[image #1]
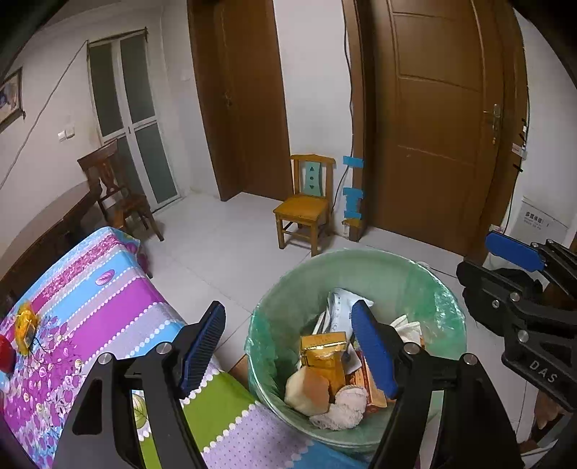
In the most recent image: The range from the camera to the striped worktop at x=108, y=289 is 26.2 centimeters.
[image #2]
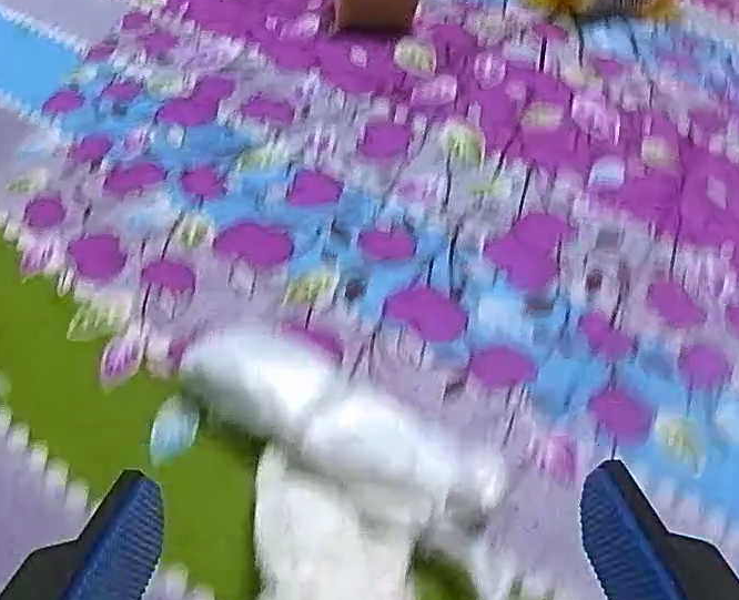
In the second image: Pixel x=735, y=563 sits 15.8 centimeters from the camera.
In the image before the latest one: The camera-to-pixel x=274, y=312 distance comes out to 25.0 centimeters.
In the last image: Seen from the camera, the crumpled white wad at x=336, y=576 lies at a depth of 12.6 centimeters.
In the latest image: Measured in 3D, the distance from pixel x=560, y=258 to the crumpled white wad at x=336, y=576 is 13.9 centimeters.
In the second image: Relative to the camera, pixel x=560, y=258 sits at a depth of 22.5 centimeters.
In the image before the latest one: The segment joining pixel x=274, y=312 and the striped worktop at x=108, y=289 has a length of 27.1 centimeters.
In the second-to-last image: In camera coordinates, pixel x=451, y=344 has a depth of 18.1 centimeters.
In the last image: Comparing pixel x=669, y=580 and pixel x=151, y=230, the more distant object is pixel x=151, y=230.
